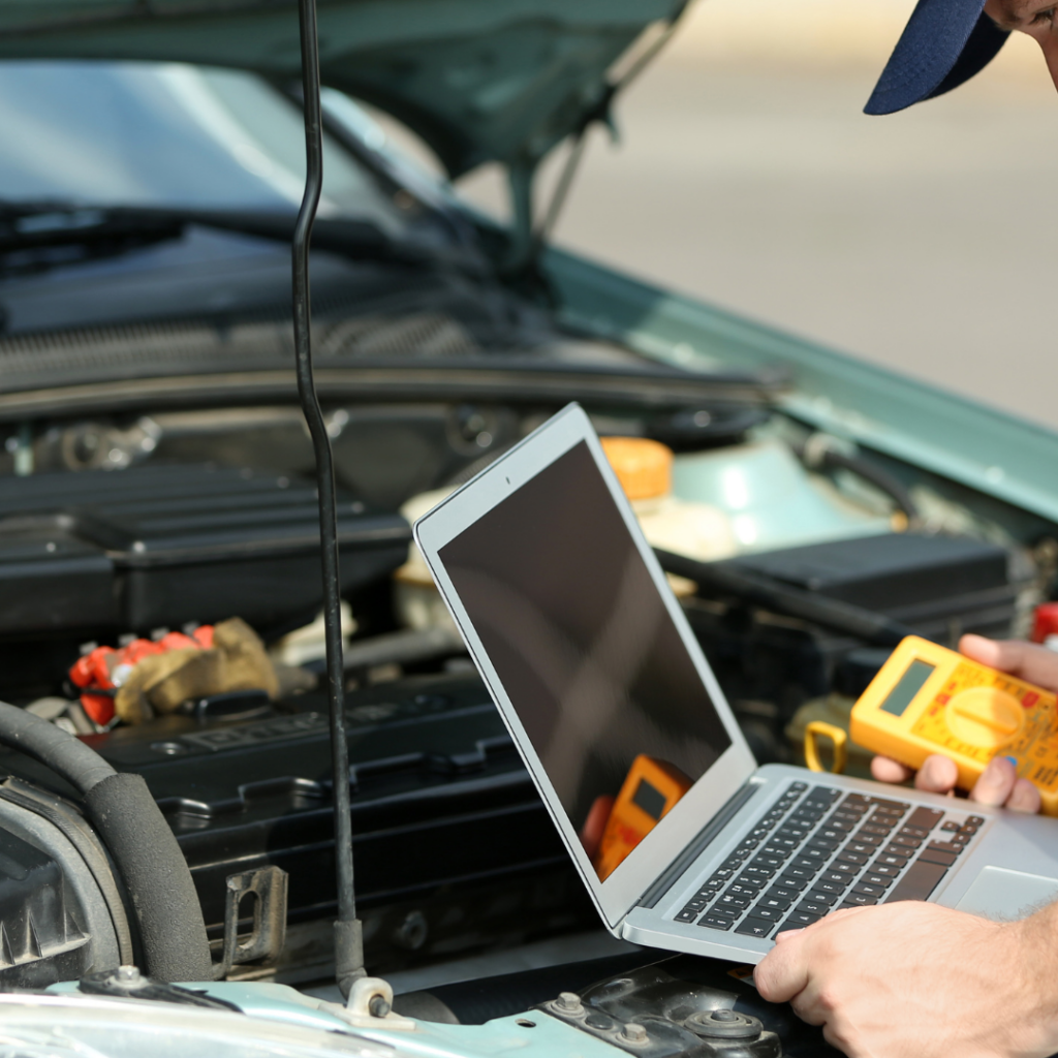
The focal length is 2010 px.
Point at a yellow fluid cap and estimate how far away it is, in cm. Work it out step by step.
Position in the image: (641, 466)
Endpoints: (603, 437), (670, 491)
Apparent size = √((670 − 603)² + (491 − 437)²) = 86 px
Physical size ≈ 6.4 cm
Depth = focal length × physical size ÷ apparent size = 2010 × 6.4 ÷ 86 = 149.6 cm
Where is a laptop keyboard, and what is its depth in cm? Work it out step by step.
Position in the image: (828, 861)
Endpoints: (675, 915), (982, 820)
Apparent size = √((982 − 675)² + (915 − 820)²) = 321 px
Physical size ≈ 16.9 cm
Depth = focal length × physical size ÷ apparent size = 2010 × 16.9 ÷ 321 = 105.8 cm
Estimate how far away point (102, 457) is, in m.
1.446
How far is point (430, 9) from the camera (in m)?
1.591
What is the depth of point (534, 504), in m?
1.067
